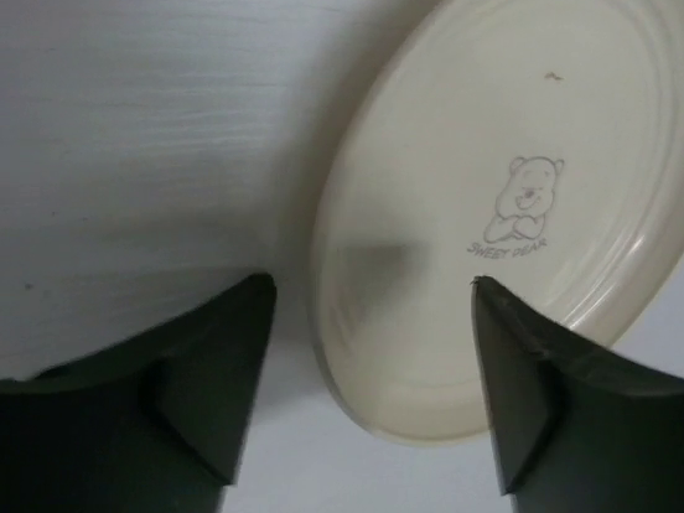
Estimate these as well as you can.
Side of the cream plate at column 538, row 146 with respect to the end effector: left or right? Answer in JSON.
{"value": "right"}
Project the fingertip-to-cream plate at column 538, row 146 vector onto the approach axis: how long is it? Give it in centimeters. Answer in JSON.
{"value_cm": 5.8}
